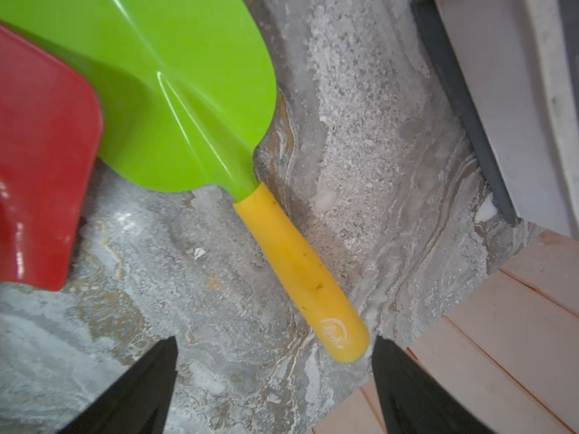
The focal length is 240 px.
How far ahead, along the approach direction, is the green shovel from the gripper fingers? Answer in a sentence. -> The forward offset of the green shovel from the gripper's fingertips along the tool axis is 1.5 inches.
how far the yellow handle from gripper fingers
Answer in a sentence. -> From the fingertips, the distance to the yellow handle comes to 1.3 inches.
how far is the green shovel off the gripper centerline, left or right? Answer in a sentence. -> The left/right displacement of the green shovel relative to the tool tip is 1.6 inches to the left.
